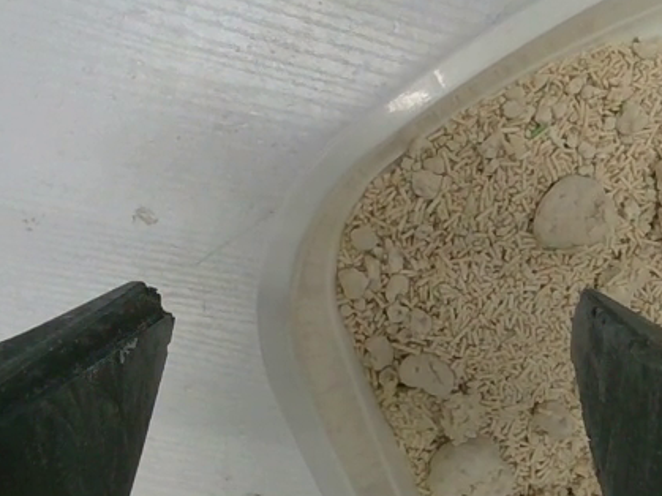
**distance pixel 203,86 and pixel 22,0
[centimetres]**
6.8 centimetres.

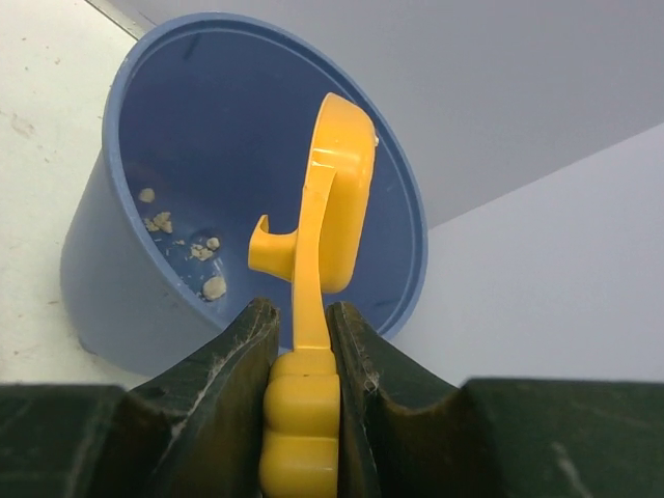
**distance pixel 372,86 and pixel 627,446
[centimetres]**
61.2 centimetres.

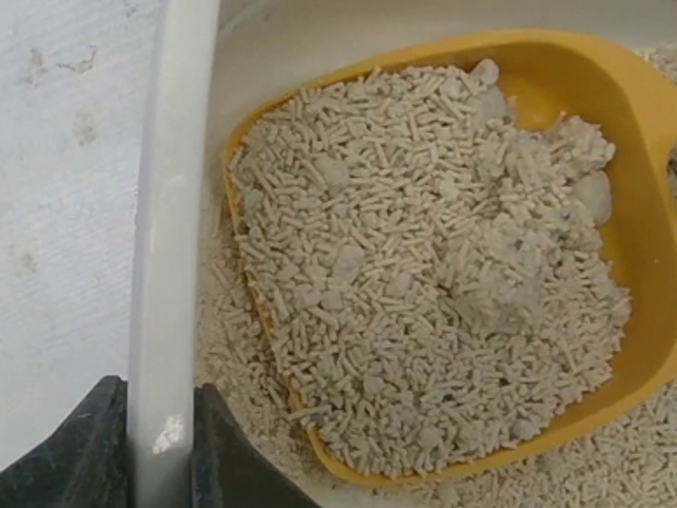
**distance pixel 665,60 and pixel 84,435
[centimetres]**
22.2 centimetres.

